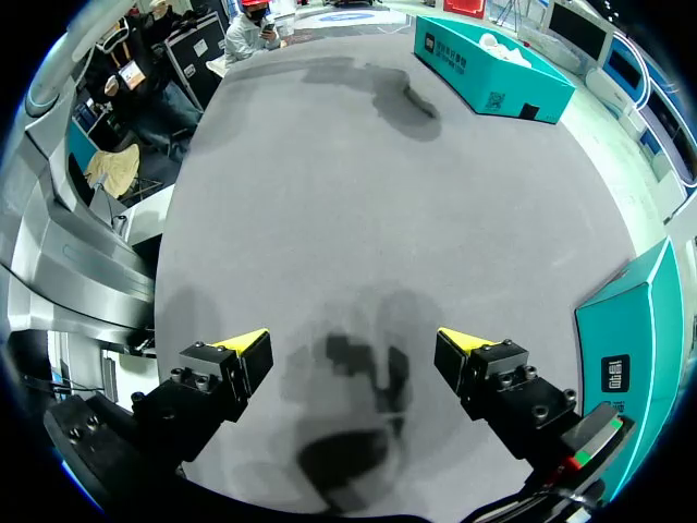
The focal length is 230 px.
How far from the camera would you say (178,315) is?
9.78 inches

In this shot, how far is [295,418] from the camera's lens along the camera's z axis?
0.648 feet

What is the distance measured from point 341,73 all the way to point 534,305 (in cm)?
61.0

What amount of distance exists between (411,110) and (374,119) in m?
0.08

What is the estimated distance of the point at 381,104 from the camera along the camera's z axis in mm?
377

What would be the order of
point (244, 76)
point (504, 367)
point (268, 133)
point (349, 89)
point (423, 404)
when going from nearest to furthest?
point (504, 367) < point (423, 404) < point (268, 133) < point (349, 89) < point (244, 76)

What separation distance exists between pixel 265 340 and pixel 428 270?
7.82 inches

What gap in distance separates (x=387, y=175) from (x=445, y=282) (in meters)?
0.16

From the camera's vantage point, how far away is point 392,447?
0.18 m

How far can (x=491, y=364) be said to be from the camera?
6.1 cm

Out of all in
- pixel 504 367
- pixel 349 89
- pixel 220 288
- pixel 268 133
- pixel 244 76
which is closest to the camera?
pixel 504 367

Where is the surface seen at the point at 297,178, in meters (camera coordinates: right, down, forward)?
(-0.080, -0.105, 0.316)

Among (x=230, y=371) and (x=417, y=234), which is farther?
(x=417, y=234)

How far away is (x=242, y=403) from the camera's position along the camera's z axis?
73mm

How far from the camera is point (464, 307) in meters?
0.23

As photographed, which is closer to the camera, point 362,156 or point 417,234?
point 417,234

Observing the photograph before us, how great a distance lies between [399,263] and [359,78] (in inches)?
17.50

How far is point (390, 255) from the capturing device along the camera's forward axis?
263 mm

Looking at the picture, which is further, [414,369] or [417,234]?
[417,234]

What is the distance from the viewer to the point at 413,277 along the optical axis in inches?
9.88

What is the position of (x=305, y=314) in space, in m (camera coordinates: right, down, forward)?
(-0.053, 0.070, 0.243)

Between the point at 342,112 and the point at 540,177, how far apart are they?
1.254 feet

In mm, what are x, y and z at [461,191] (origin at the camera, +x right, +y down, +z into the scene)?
(150, -83, 290)
